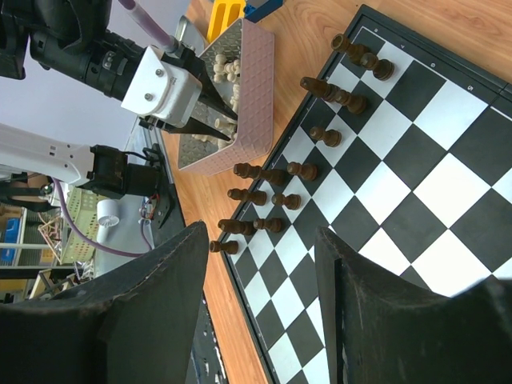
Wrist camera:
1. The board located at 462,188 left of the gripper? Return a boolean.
false
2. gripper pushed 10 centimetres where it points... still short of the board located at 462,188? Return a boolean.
false
